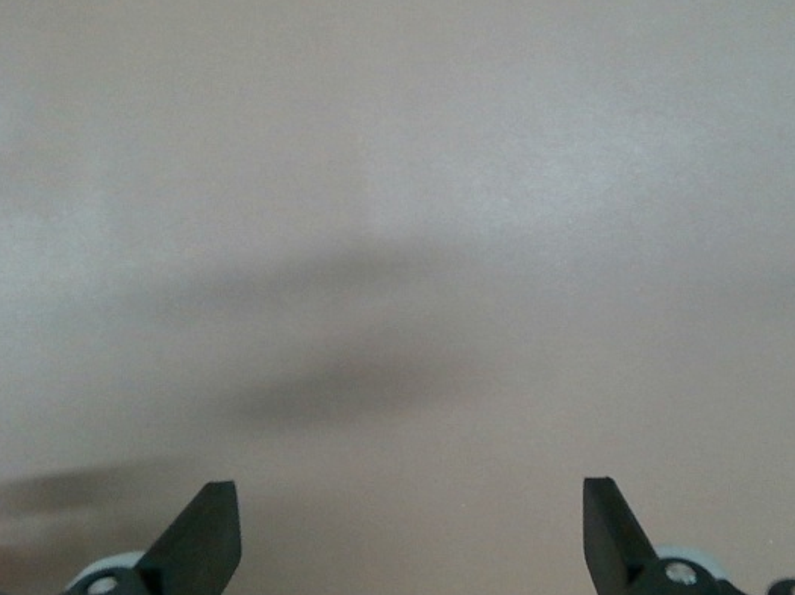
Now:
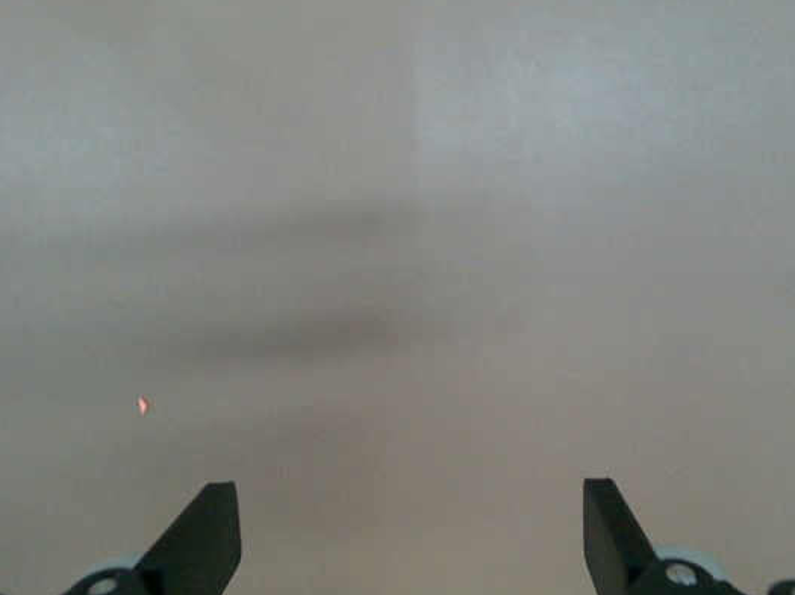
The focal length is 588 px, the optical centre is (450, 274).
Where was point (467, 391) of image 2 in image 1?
[460, 580]
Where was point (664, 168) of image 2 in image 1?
[662, 303]
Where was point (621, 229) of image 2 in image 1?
[621, 376]
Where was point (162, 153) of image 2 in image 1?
[85, 337]
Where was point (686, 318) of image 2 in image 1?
[710, 472]
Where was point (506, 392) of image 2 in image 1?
[507, 578]
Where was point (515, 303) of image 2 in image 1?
[507, 473]
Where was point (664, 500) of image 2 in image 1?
out of view
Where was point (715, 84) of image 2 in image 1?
[708, 204]
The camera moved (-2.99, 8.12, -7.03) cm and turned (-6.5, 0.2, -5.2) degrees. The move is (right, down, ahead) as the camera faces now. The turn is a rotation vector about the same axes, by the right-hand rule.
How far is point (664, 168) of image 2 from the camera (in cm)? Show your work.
Match in image 1: (662, 303)
Lens distortion: small
Corrected for the turn = (662, 303) rotated by (6.5, -0.2, 5.2) degrees = (659, 255)
Disparity in y = 255 − 168 = 87 px
Pixels from centre = 255 − 274 = -19 px
Depth = (focal length × move down − pixels from centre × move ahead) ÷ disparity = (588 × 8.12 − (-19) × (-7.03)) ÷ 87 = (4774.56 − 133.57) ÷ 87 = 4640.99 ÷ 87 = 53.3 cm
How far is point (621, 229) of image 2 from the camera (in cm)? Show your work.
Match in image 1: (621, 376)
Lens distortion: small
Corrected for the turn = (621, 376) rotated by (6.5, -0.2, 5.2) degrees = (610, 323)
Disparity in y = 323 − 229 = 94 px
Pixels from centre = 323 − 274 = 49 px
Depth = (focal length × move down − pixels from centre × move ahead) ÷ disparity = (588 × 8.12 − 49 × (-7.03)) ÷ 94 = (4774.56 − (-344.47)) ÷ 94 = 5119.03 ÷ 94 = 54.5 cm
